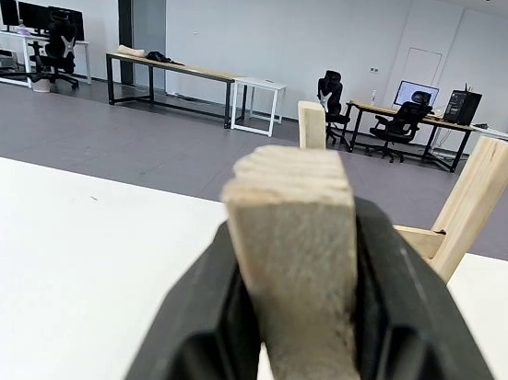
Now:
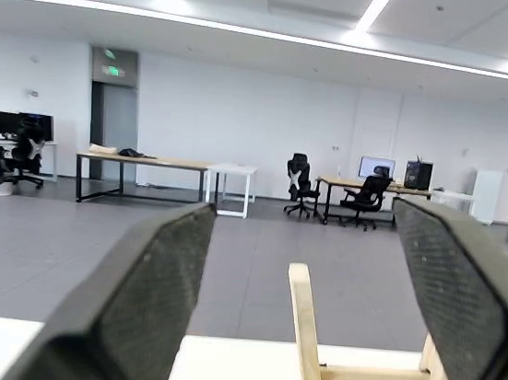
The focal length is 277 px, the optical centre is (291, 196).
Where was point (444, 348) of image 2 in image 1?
on the gripper
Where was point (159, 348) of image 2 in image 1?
on the gripper
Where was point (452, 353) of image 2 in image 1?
on the gripper
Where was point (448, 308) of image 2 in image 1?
on the gripper
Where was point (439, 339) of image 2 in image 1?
on the gripper
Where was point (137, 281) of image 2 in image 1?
on the gripper
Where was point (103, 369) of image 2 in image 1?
on the gripper
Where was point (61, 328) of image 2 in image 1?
on the gripper
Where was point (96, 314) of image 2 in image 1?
on the gripper
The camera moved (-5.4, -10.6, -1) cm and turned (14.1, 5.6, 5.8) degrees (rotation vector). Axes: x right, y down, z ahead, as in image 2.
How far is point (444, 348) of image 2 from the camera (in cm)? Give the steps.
Same point in image 1: it moves with the camera, so can't triangulate
Depth ~ 7.0 cm
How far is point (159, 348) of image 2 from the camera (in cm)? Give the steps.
Same point in image 1: it moves with the camera, so can't triangulate
Depth ~ 6.5 cm
